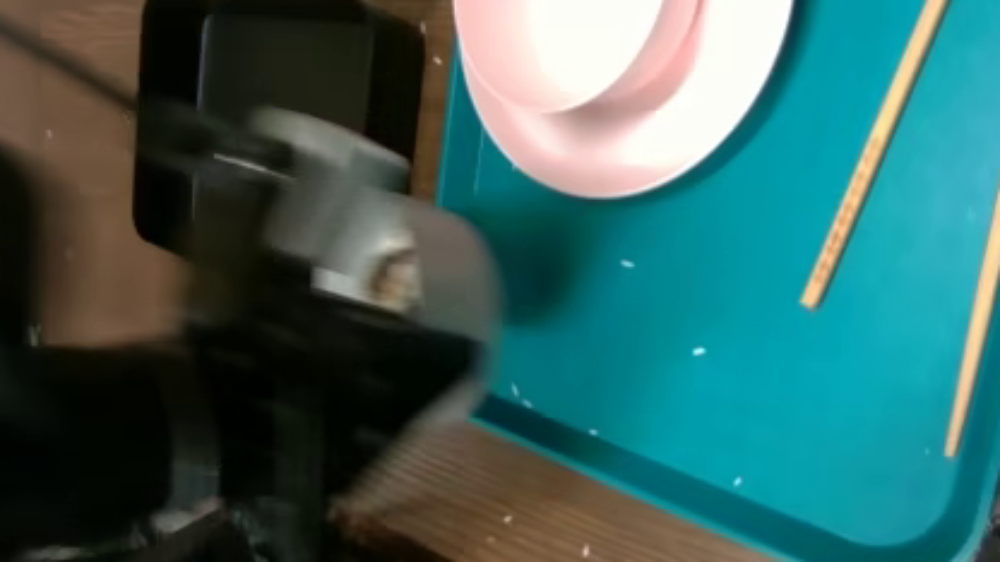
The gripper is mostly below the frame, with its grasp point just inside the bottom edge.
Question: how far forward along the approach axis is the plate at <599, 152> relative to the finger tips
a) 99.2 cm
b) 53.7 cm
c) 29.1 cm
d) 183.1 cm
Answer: c

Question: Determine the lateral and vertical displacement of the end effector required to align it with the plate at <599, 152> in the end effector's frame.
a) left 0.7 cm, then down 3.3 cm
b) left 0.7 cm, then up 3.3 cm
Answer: a

